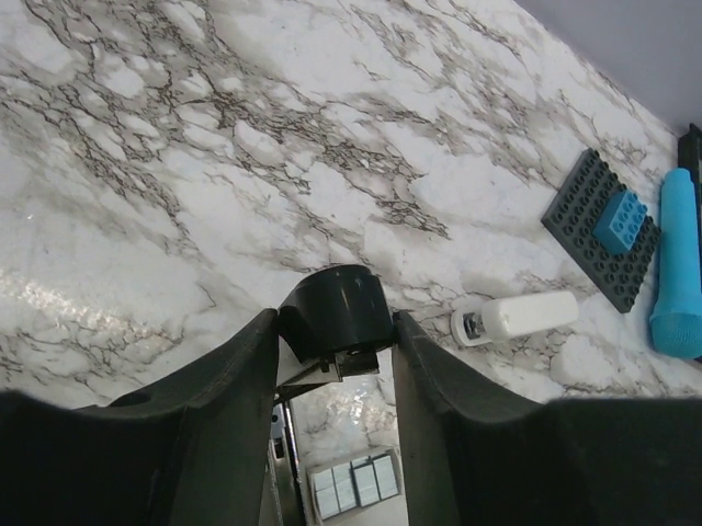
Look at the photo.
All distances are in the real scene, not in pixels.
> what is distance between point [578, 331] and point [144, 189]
That's roughly 372mm.
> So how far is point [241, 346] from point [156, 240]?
Close to 175mm.
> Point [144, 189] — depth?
259mm or so.
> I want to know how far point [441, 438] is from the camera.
64mm from the camera.
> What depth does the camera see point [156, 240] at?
Its depth is about 255mm.
